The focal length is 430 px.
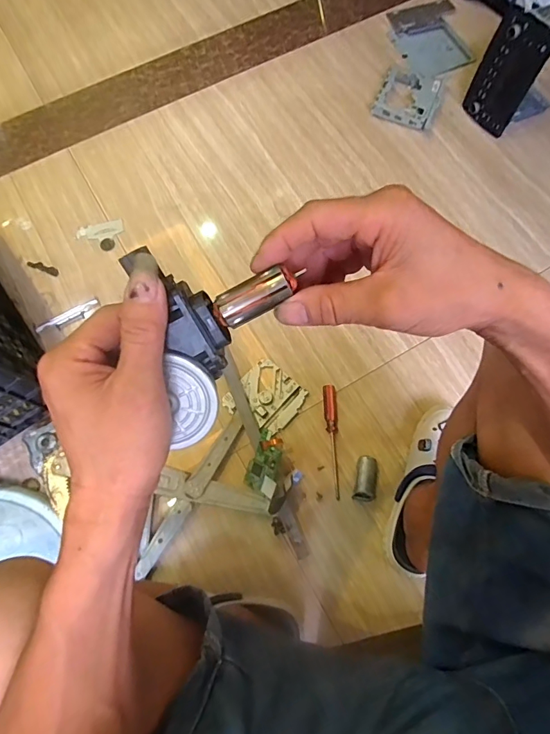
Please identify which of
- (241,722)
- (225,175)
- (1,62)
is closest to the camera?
(241,722)

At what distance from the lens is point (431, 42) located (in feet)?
3.27

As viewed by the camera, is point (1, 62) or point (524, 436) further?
point (1, 62)

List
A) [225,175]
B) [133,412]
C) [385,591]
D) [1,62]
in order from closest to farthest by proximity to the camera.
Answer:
1. [133,412]
2. [385,591]
3. [225,175]
4. [1,62]

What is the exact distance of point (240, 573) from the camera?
67.3 centimetres

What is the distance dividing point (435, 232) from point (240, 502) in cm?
58.1

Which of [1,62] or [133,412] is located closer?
[133,412]

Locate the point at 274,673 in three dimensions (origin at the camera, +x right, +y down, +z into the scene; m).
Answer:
(-0.001, 0.264, 0.368)

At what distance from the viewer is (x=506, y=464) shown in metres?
0.36

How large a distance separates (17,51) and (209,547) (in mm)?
1201

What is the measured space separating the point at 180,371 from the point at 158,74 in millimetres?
1034

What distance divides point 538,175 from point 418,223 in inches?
34.44

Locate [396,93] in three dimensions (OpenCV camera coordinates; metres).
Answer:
(0.269, -0.603, 0.943)

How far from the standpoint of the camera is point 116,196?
89.9 centimetres

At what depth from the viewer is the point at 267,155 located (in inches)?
36.02

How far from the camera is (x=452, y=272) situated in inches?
8.81

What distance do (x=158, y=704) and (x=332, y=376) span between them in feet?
1.83

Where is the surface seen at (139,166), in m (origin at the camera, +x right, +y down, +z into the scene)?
(-0.291, -0.431, 0.916)

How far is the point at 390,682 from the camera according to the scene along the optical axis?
399 millimetres

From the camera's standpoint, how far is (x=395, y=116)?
926mm

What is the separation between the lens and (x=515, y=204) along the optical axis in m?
0.87

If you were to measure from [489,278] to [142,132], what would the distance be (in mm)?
944

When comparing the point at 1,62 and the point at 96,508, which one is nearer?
the point at 96,508
